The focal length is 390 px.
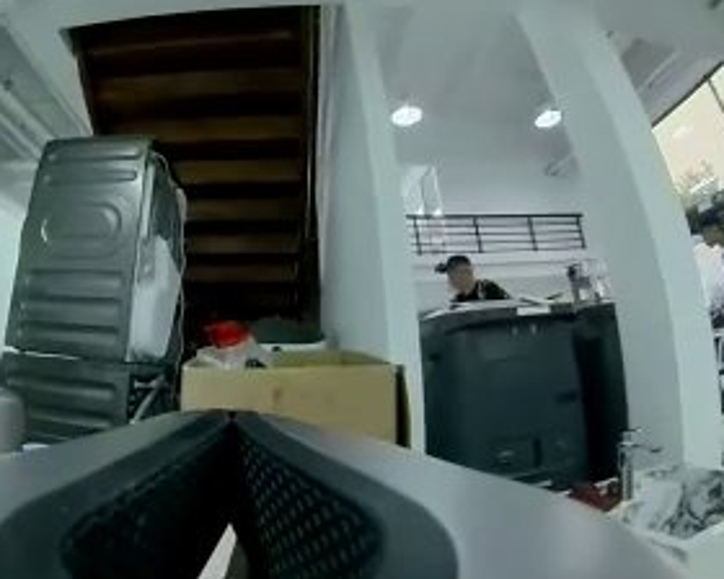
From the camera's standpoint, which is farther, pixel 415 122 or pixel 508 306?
pixel 415 122

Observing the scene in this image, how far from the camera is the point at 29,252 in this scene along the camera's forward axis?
1.037 m

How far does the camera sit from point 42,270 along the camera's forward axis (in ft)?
3.413

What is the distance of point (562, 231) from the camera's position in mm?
7236

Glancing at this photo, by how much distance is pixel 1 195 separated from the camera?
219.8 centimetres

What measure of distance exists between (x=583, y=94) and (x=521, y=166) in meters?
6.351

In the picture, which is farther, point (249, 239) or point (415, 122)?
point (415, 122)

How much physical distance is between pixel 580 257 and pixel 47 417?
7.355 m

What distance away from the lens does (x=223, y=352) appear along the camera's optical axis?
3.699 feet

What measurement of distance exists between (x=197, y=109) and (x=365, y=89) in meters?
1.055

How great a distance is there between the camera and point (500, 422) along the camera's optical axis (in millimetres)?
1316

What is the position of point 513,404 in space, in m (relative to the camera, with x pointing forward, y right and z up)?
(1.338, 0.508, -0.383)

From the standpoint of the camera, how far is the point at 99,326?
1.065 meters

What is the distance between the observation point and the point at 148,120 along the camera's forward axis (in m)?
1.842

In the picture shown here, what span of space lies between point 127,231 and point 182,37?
111.8cm

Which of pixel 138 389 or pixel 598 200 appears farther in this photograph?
pixel 598 200

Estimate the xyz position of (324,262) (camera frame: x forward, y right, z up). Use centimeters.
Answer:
(263.3, -24.4, 17.9)

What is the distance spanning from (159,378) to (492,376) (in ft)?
3.762

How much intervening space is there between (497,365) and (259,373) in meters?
0.829

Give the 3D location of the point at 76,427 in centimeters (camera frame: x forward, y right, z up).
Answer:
(99.1, -84.8, -47.3)

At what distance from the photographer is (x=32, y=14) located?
3.430ft

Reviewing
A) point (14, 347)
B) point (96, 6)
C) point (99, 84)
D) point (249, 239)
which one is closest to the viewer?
point (14, 347)

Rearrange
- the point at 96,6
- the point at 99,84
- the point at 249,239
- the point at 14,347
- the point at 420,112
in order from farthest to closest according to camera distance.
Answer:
the point at 420,112 > the point at 249,239 > the point at 99,84 > the point at 96,6 > the point at 14,347
